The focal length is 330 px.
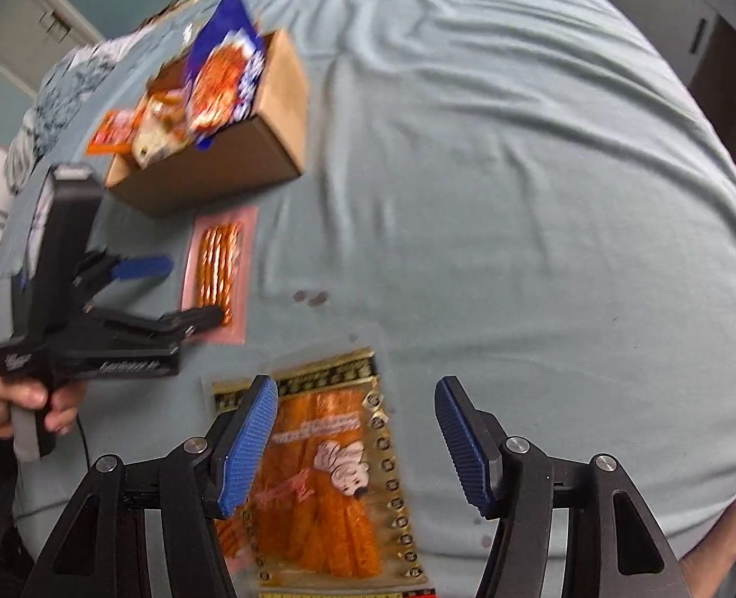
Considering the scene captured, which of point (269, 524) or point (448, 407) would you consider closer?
point (448, 407)

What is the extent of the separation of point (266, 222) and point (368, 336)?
0.105 metres

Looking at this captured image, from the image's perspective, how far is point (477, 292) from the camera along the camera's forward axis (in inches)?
6.05

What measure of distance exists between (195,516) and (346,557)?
10.7 centimetres

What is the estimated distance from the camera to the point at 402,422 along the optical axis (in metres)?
0.142

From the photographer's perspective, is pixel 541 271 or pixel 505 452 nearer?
pixel 505 452

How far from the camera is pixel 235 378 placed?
0.172m

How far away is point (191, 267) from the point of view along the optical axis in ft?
0.692

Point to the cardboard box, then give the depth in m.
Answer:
(250,146), 0.185 m

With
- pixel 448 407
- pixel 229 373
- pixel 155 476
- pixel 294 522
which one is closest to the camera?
pixel 155 476

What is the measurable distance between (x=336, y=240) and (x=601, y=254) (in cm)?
14.7

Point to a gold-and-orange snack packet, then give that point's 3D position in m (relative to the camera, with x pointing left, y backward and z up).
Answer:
(330, 468), at (0.017, -0.140, -0.080)

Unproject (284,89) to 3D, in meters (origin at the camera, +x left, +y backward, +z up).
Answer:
(0.058, -0.197, 0.150)

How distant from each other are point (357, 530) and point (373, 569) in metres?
0.023

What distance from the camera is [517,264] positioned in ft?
0.499

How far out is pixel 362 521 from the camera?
0.128 meters

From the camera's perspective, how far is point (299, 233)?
0.195 metres

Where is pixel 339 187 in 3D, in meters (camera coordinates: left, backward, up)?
(0.018, -0.200, 0.070)

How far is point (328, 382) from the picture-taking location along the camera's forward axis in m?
0.157
